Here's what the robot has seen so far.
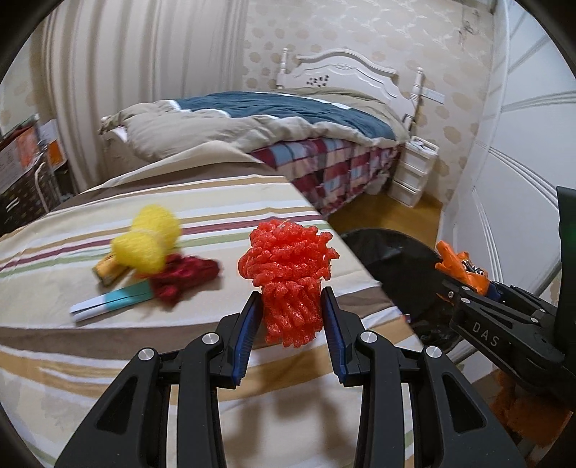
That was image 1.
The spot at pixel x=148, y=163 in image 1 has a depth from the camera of 17.6 inches.
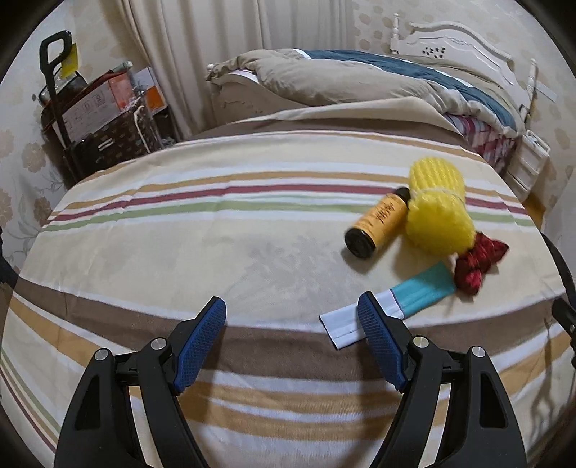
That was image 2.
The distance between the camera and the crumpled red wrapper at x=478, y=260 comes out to 4.2 inches.
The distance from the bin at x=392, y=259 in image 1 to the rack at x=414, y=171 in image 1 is 59.8 inches.
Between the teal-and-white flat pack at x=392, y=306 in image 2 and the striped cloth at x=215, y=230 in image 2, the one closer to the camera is the teal-and-white flat pack.
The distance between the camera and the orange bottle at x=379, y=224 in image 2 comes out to 5.1 inches.
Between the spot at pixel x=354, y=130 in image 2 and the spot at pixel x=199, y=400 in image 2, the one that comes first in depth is the spot at pixel x=199, y=400 in image 2.
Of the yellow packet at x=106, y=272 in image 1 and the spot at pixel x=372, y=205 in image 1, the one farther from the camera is the spot at pixel x=372, y=205 in image 1.
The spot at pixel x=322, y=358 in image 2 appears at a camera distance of 4.1 inches.
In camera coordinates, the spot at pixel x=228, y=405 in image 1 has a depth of 4.4 inches.
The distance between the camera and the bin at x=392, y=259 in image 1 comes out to 15.9 inches.
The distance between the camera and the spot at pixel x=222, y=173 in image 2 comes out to 8.4 inches.
